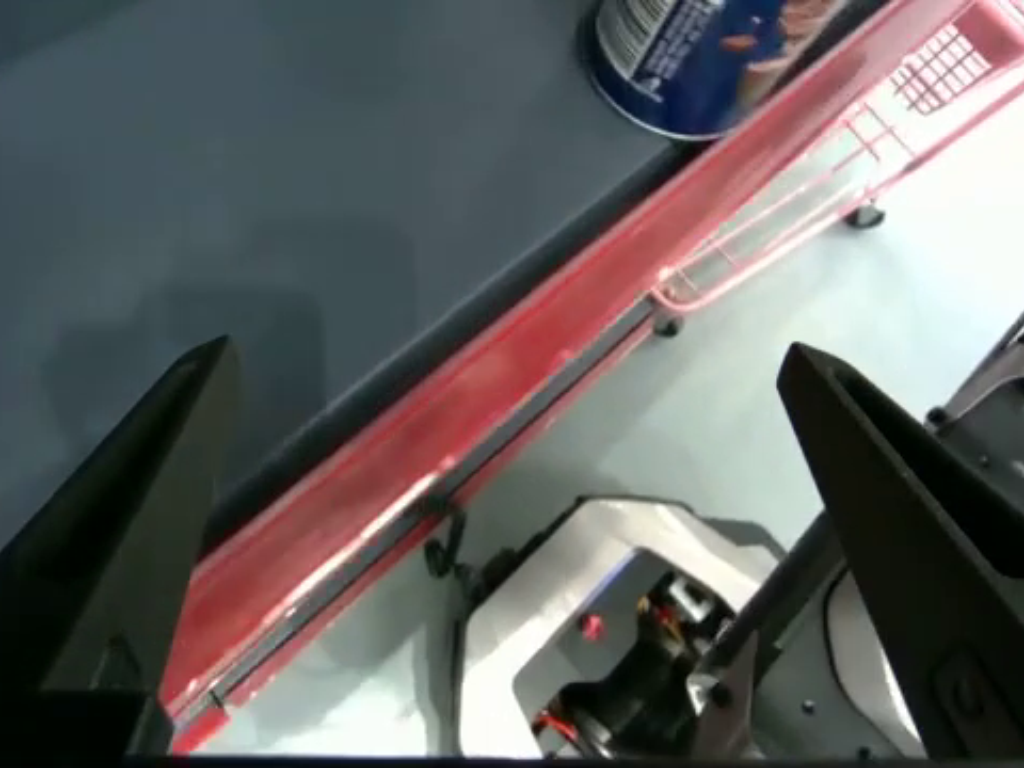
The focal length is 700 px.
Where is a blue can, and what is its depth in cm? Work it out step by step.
Position in the image: (679, 50)
Opposite edges: (592, 70), (747, 70)
Size in pixels = 747 - 592 = 155 px
Actual size ≈ 4.8 cm
Depth = focal length · actual size / size in pixels = 700 · 4.8 / 155 = 21.7 cm
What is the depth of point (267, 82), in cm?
21.3
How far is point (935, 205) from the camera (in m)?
1.512
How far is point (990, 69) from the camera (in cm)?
63.6
